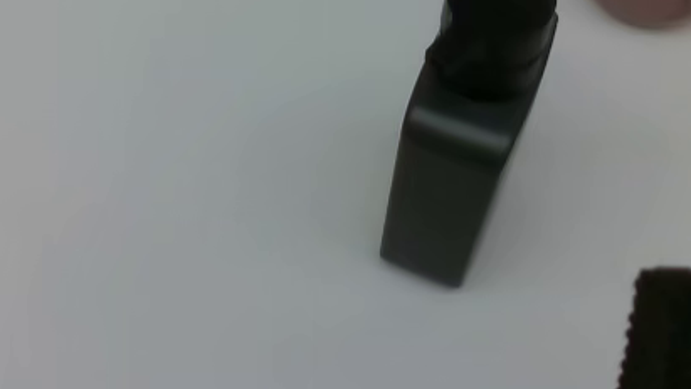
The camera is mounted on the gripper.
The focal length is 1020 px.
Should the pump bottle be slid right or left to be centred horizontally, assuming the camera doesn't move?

left

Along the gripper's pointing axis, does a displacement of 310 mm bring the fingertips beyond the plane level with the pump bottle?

yes

